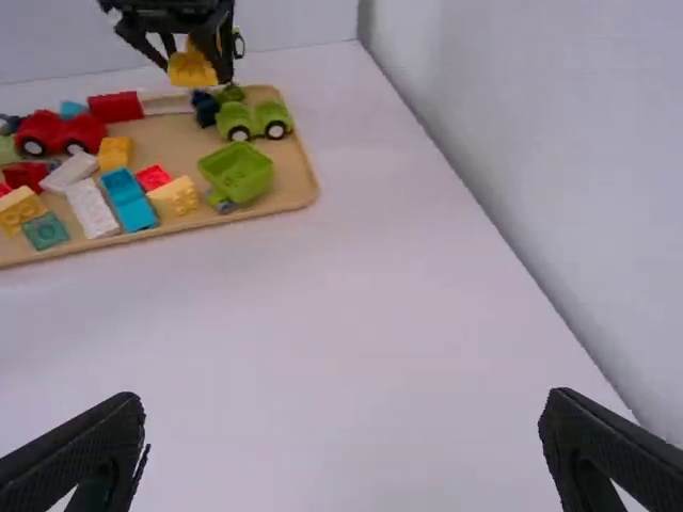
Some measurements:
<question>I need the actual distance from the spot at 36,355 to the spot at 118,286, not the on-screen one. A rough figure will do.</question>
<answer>around 9 centimetres</answer>
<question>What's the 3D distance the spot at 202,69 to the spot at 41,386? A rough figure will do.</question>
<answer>around 33 centimetres</answer>
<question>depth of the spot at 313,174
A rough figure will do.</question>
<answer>around 51 centimetres</answer>
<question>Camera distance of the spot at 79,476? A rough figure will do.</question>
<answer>around 7 centimetres</answer>
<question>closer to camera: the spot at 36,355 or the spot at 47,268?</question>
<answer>the spot at 36,355</answer>
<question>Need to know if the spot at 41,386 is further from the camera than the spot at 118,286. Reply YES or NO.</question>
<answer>NO</answer>
